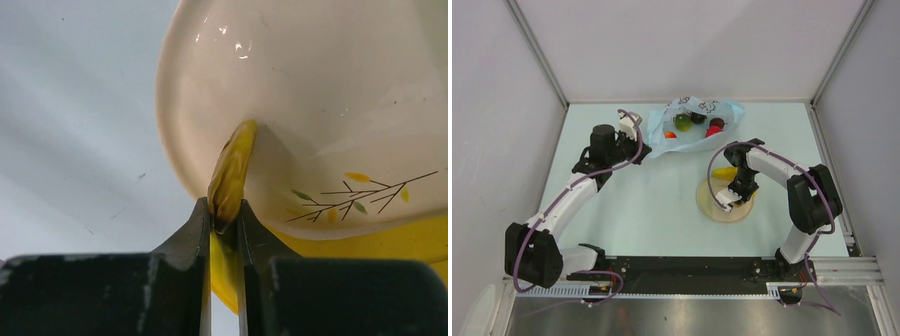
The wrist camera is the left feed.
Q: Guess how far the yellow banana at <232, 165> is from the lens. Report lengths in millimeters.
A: Roughly 113 mm from the viewpoint.
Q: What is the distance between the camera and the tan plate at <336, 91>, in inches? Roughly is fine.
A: Somewhere near 5 in.
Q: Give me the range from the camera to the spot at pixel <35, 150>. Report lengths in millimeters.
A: 213 mm.
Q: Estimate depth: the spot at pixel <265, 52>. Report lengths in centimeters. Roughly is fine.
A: 13 cm from the camera.
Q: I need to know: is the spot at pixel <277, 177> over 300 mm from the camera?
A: No
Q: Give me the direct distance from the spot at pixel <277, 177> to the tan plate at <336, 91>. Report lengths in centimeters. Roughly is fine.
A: approx 6 cm
